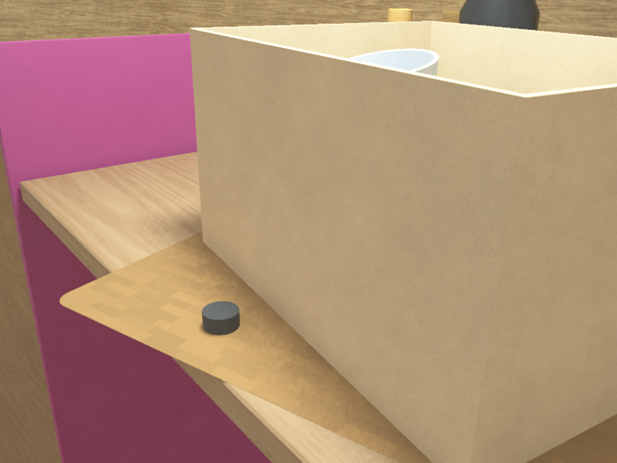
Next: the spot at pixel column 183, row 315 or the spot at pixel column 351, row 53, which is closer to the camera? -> The spot at pixel column 183, row 315.
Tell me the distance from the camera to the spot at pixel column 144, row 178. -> Around 85.2 centimetres.
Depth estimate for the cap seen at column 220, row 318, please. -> Around 47.7 centimetres.
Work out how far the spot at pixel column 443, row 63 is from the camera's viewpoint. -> Around 69.8 centimetres.
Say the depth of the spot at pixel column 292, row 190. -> Around 44.6 centimetres.
